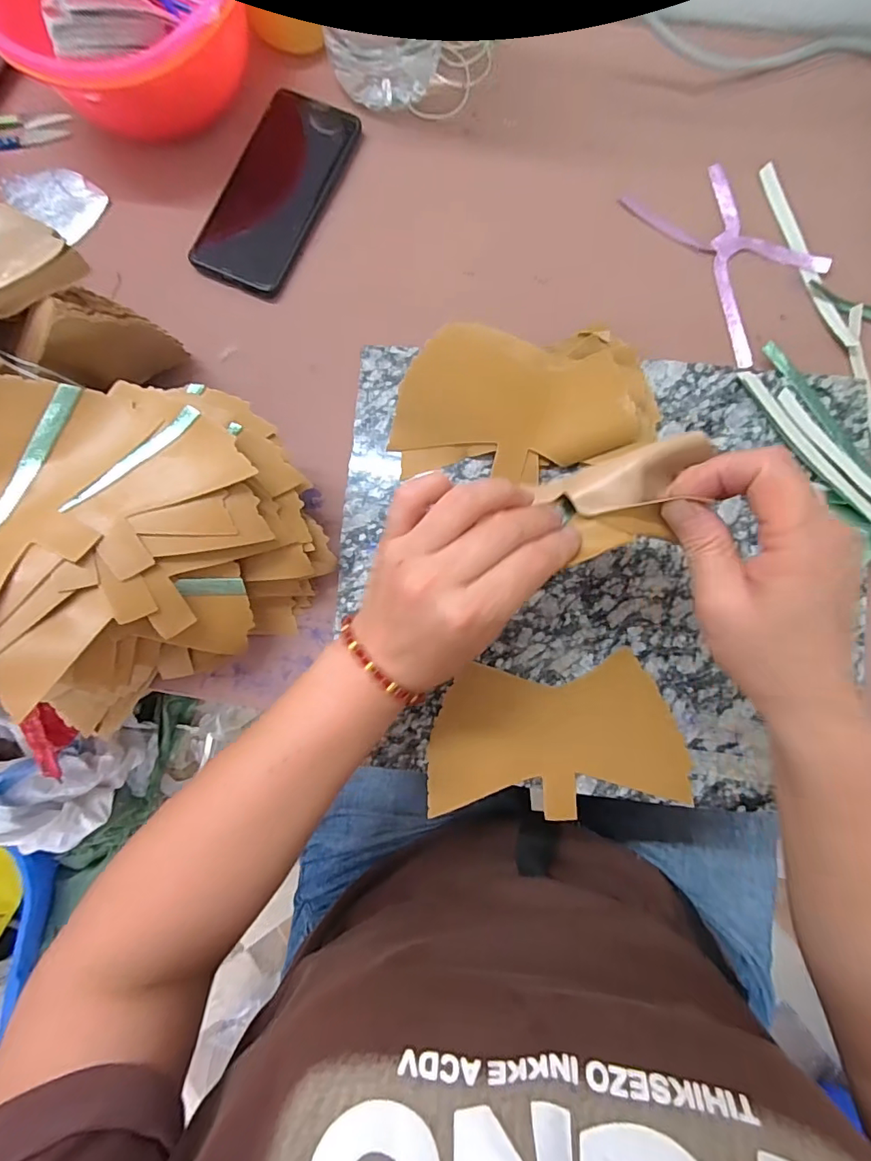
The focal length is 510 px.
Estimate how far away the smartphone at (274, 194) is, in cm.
40.0
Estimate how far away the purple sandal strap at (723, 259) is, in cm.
38.3
